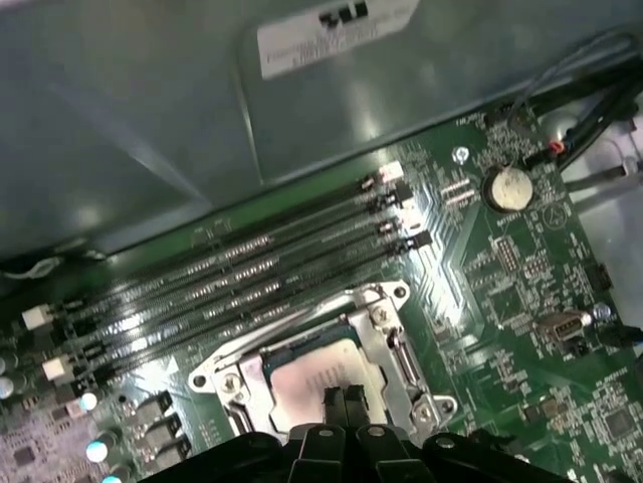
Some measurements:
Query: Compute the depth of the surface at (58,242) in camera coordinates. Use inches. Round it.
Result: I'd say 5 inches.
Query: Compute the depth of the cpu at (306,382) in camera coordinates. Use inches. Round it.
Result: I'd say 7 inches.
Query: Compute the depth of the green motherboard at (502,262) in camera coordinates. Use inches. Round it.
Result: I'd say 7 inches.
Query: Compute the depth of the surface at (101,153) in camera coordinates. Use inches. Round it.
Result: I'd say 3 inches.
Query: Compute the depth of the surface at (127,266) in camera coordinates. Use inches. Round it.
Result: I'd say 7 inches.
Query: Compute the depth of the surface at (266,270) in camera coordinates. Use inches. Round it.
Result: I'd say 7 inches.
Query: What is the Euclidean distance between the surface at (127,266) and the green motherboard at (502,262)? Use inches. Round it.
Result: About 7 inches.
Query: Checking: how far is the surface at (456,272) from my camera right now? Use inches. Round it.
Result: That's 7 inches.
